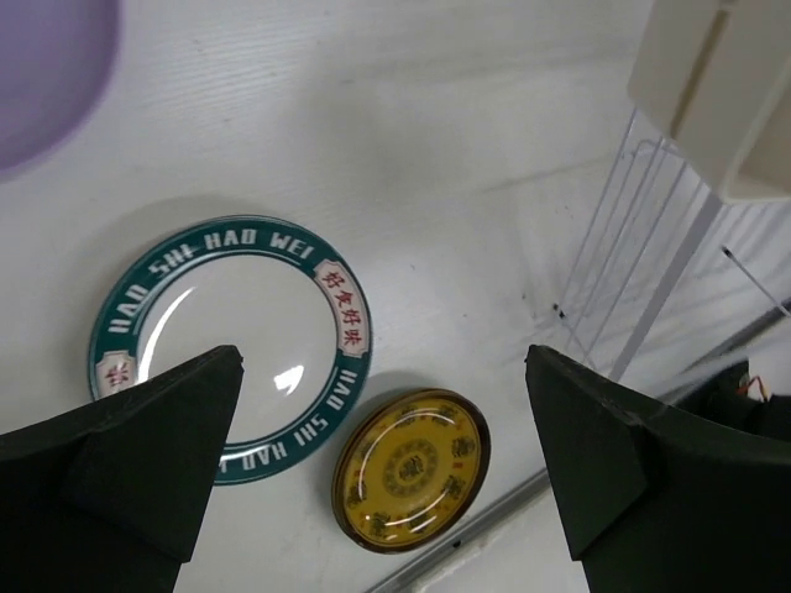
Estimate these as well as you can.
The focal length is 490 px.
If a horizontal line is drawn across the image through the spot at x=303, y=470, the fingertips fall above it.
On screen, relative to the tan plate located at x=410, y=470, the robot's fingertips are higher.
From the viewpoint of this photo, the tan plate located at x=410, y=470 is 42 cm away.
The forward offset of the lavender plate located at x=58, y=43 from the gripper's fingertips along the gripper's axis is 19 cm.
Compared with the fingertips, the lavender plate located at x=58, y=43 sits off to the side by 17 cm left.
